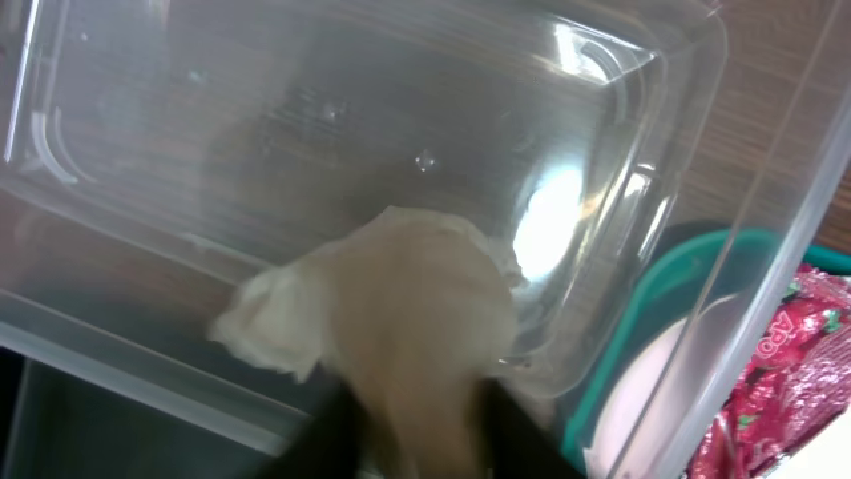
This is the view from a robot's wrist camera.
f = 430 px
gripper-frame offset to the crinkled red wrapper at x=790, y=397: Right: 0.150 m, down: 0.063 m, forward: 0.059 m
